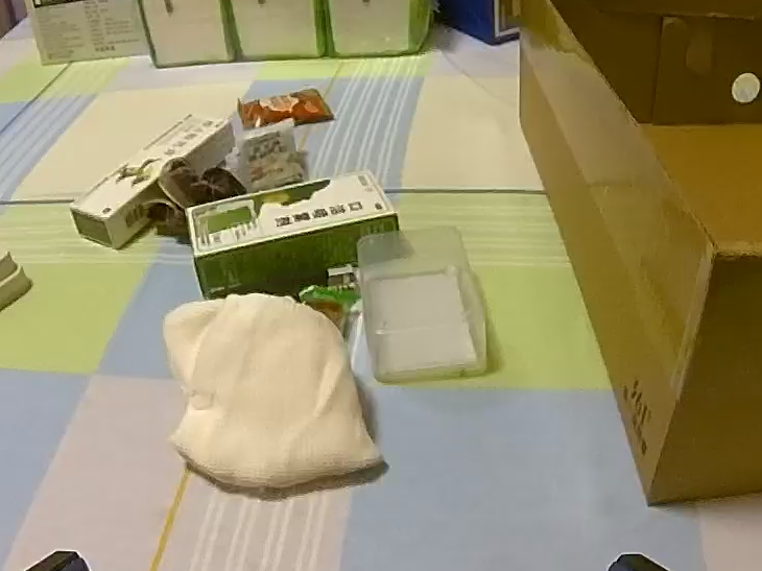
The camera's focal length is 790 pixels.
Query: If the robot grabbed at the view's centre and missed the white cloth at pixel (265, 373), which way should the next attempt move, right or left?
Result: left
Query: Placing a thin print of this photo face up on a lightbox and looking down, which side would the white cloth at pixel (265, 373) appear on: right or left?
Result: left
